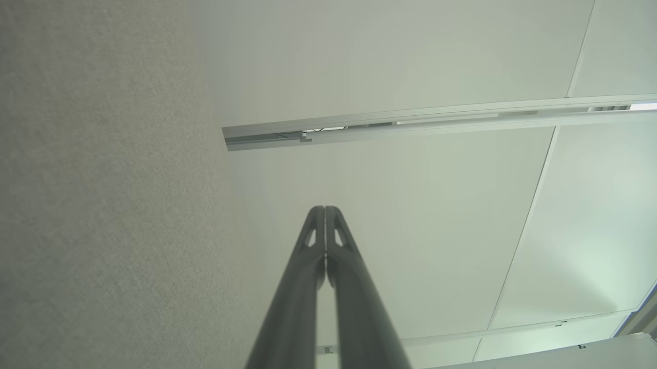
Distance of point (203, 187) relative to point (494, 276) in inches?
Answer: 45.1
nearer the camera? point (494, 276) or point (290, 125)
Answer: point (290, 125)
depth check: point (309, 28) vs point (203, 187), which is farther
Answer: point (309, 28)
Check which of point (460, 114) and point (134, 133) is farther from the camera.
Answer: point (460, 114)
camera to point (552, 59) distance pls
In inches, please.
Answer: 26.3
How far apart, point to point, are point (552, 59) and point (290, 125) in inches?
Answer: 29.6
